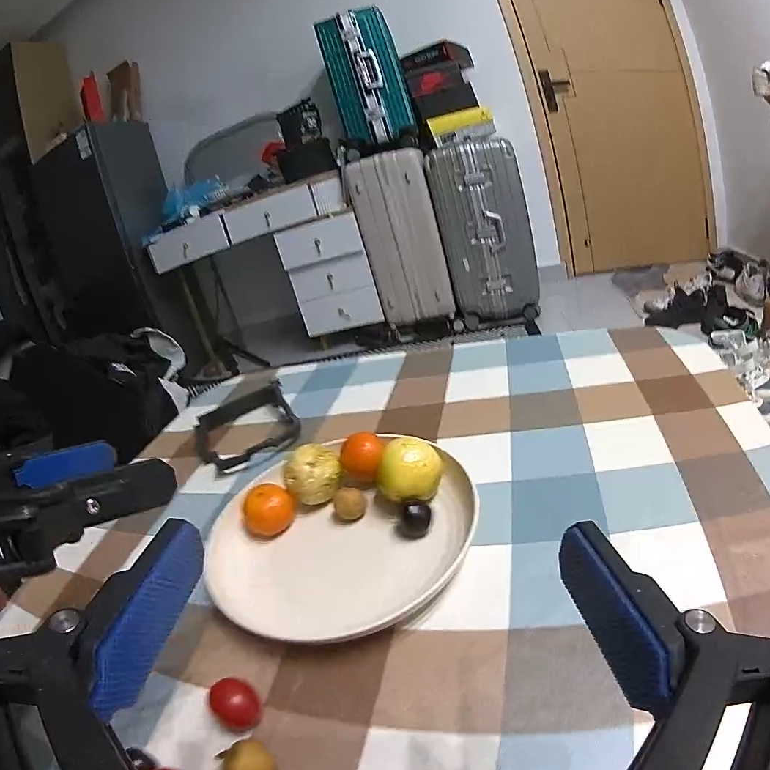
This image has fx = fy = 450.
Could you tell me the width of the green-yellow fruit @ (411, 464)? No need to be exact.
About 45 mm.
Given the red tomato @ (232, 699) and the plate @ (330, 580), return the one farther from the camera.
The plate is further away.
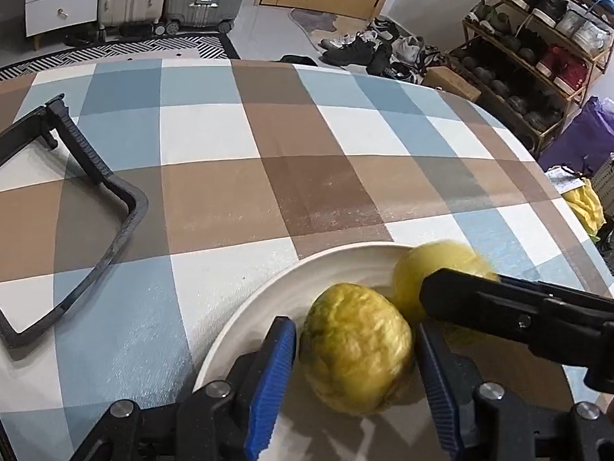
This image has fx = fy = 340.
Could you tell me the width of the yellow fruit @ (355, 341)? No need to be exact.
About 39 mm.
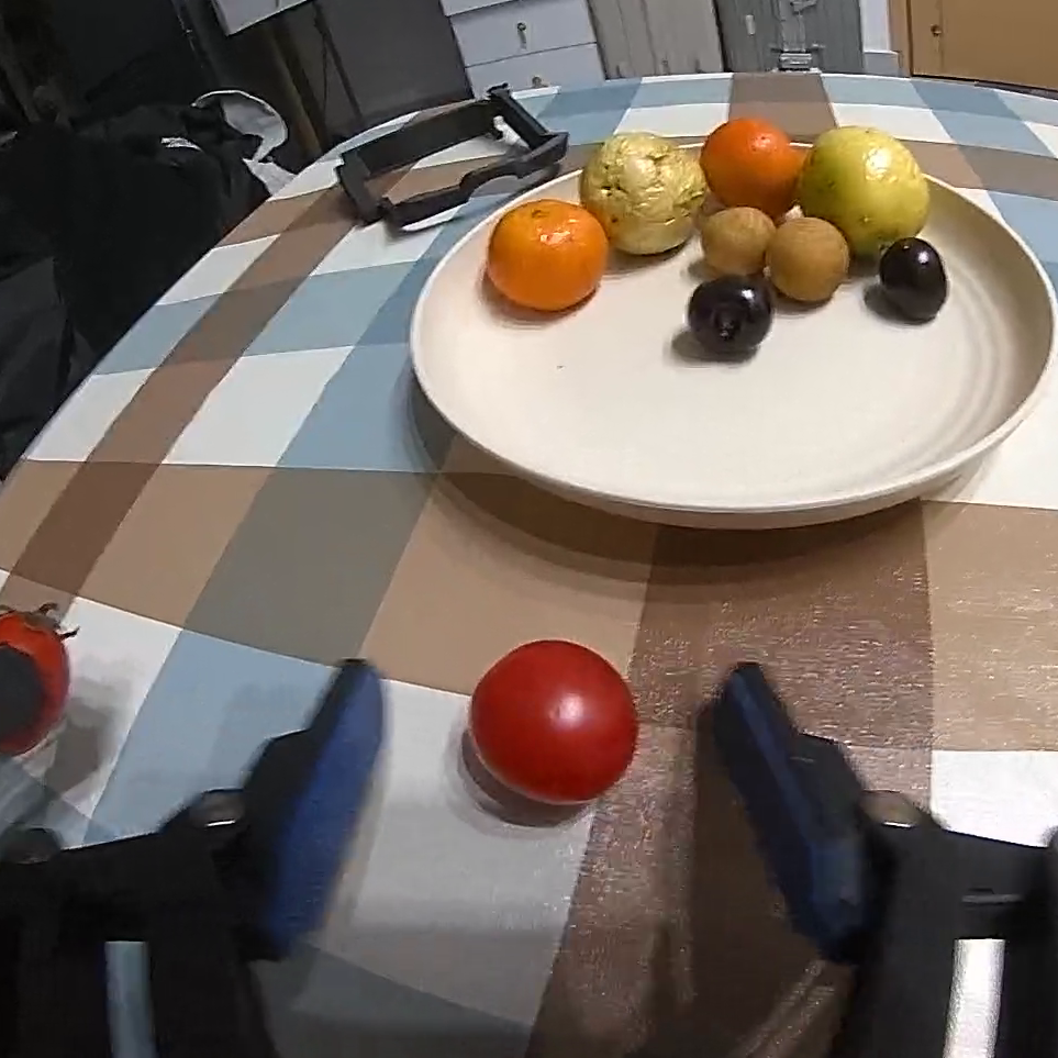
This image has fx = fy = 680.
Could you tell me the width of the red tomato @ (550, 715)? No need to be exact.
About 31 mm.
